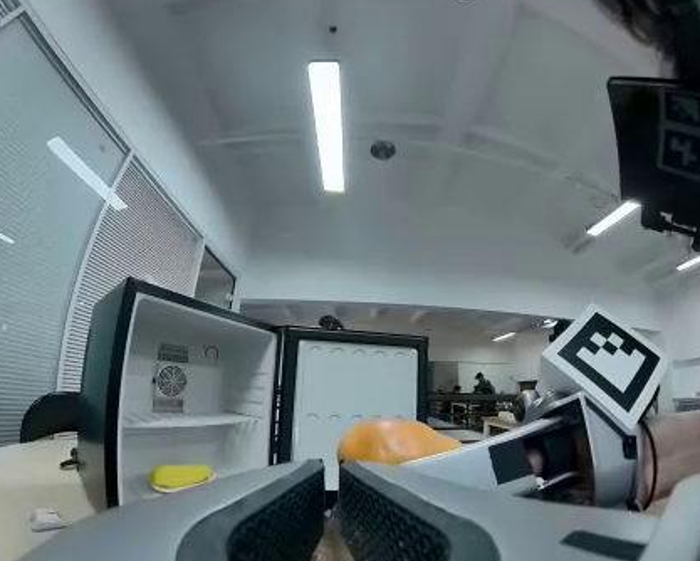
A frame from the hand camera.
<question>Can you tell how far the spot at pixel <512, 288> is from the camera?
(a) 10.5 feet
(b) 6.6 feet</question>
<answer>a</answer>
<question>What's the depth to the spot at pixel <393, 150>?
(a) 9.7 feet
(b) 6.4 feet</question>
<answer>b</answer>
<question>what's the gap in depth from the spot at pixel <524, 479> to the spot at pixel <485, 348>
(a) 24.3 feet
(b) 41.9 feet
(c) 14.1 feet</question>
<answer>c</answer>
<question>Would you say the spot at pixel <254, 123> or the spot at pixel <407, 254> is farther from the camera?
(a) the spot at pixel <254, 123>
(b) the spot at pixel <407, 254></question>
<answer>b</answer>
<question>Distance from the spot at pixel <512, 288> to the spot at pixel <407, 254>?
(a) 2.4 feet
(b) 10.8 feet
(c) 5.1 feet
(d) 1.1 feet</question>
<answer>c</answer>
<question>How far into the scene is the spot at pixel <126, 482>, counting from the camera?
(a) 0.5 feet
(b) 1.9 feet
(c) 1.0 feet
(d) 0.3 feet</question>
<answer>c</answer>
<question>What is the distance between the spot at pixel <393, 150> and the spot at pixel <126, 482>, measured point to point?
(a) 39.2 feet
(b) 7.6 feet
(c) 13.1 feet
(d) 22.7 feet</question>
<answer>b</answer>
